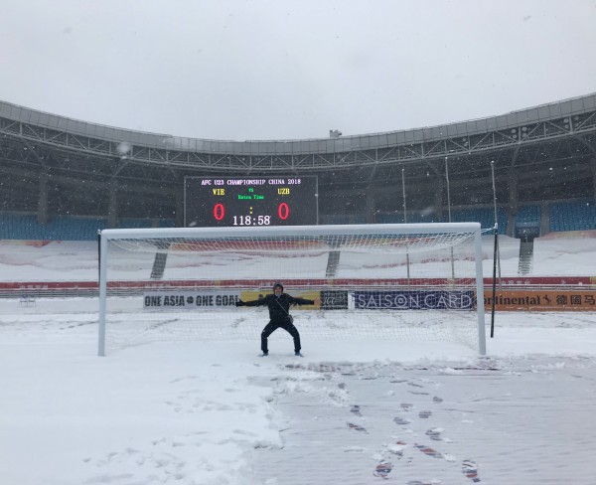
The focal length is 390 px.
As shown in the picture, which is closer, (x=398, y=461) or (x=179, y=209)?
(x=398, y=461)

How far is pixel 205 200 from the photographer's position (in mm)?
16594

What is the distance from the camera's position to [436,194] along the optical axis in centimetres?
3238

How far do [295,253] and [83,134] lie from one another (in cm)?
1930

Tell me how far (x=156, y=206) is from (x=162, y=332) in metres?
26.6

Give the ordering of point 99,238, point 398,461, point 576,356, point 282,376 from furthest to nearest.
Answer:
point 99,238 > point 576,356 > point 282,376 > point 398,461

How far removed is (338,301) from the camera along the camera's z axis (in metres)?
15.7

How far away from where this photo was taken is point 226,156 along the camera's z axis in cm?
2847

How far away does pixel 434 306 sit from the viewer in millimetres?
14453

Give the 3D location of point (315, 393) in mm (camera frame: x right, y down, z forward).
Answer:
(241, 2086, 5469)

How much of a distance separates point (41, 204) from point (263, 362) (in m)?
31.2

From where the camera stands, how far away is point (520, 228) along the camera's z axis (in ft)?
102

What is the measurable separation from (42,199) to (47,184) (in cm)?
138

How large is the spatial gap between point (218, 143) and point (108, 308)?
15.9 metres

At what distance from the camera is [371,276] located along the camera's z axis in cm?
1614

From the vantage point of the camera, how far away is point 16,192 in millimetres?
31844

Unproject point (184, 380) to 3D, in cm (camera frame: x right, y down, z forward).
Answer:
(-172, 208, 596)

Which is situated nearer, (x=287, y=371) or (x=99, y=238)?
(x=287, y=371)

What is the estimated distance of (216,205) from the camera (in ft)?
54.3

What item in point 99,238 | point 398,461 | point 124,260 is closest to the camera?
point 398,461

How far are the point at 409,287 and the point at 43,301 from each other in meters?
16.5

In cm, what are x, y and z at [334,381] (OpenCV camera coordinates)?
(56, 213, 606)

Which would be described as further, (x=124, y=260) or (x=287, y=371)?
(x=124, y=260)
